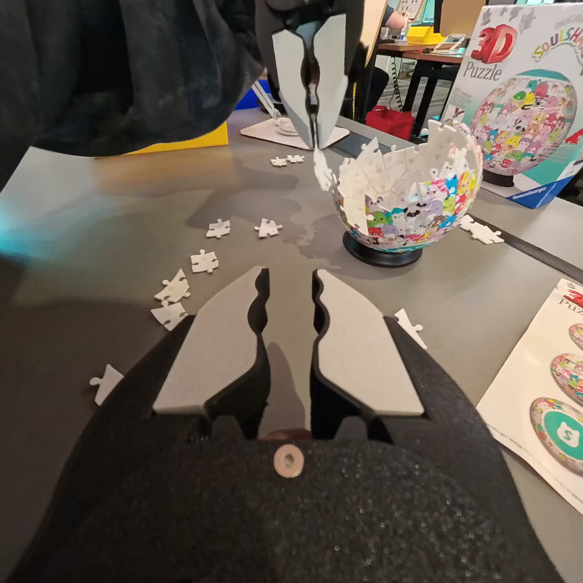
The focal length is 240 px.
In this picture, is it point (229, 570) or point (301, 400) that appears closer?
point (229, 570)

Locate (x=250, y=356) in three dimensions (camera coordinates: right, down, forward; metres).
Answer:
(-0.013, 0.020, 0.076)

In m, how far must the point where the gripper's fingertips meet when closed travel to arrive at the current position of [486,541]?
0.119

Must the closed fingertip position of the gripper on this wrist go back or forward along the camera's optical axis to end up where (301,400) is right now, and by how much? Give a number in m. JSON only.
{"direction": "forward", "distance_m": 0.030}

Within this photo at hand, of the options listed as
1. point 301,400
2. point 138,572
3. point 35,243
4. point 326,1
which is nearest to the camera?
point 138,572

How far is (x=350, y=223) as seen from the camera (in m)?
0.237

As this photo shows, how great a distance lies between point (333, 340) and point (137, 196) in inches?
16.48

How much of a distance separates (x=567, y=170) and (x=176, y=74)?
49.3cm

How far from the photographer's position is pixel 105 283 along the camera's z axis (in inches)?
9.83

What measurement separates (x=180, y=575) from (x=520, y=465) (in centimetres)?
20.0

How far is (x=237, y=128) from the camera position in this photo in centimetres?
61.3

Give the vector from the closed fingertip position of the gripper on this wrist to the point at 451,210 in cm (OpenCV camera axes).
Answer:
(12.9, -5.5, 5.4)

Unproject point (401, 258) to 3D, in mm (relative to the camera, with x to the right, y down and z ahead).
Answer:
(119, -36, 265)

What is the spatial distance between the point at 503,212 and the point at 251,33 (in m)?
0.391

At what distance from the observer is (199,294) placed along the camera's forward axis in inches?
9.42

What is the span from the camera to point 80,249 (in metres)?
0.287

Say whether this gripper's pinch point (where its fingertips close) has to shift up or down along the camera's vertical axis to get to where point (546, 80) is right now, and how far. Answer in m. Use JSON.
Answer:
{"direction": "up", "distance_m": 0.240}

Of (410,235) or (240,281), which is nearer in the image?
(240,281)

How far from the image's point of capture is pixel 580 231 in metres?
0.309

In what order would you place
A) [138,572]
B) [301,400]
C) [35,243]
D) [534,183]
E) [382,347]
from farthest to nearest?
1. [534,183]
2. [35,243]
3. [301,400]
4. [382,347]
5. [138,572]

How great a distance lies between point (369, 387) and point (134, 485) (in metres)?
0.056

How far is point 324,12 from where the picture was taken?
199 mm

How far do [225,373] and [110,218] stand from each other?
1.209 feet

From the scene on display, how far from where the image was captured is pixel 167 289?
242 millimetres

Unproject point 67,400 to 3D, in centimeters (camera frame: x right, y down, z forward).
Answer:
(-15.8, 7.6, 17.2)

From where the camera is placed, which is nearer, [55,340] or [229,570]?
[229,570]

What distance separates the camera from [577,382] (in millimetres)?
180
